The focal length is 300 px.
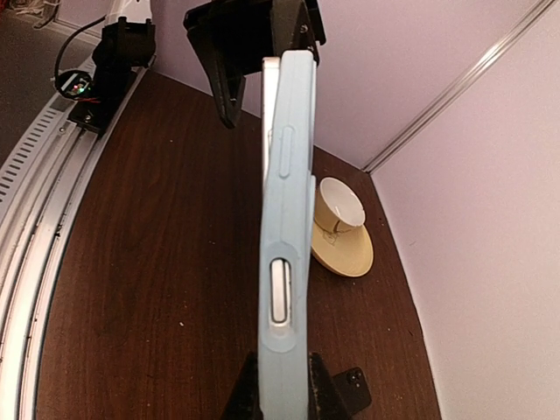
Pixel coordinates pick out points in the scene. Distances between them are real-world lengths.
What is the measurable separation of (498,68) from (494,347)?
72.4 cm

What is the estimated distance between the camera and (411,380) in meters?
0.487

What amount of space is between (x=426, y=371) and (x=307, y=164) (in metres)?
0.657

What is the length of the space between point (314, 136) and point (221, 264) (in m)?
0.547

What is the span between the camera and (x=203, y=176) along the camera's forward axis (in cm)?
48.1

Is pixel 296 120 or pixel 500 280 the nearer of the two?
pixel 296 120

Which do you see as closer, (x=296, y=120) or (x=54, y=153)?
(x=296, y=120)

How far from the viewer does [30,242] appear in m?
0.250

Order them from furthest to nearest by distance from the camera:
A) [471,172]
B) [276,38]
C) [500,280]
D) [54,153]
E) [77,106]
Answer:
[471,172] → [500,280] → [77,106] → [54,153] → [276,38]

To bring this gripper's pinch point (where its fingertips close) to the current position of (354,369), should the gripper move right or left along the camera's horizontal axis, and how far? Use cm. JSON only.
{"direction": "right", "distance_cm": 11.2}

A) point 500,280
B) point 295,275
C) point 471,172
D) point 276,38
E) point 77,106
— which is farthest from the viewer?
point 471,172

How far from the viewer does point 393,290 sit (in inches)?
24.51

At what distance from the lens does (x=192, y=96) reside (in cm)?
59.4

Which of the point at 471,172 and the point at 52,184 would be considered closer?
the point at 52,184

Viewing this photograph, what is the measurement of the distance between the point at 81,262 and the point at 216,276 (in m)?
0.179

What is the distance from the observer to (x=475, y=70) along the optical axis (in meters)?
0.673

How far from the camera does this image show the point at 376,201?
0.827 metres

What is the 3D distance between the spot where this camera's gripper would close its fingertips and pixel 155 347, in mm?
260

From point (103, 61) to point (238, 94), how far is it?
1.023ft

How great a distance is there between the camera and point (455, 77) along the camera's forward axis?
0.708 meters

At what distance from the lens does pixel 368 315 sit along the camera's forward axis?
0.525 m

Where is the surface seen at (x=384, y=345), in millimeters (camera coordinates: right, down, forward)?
(191, 262, 503)

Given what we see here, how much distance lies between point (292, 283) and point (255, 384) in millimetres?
29

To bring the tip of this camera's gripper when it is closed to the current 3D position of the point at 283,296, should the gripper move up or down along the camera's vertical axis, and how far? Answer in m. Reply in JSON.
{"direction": "up", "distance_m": 0.034}

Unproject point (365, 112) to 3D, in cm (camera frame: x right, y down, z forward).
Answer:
(22.9, -26.9, 79.2)

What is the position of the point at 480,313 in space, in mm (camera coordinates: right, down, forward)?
(429, 232, 522)

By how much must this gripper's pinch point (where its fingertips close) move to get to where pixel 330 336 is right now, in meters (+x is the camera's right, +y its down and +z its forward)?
(0.072, 0.152, 0.350)
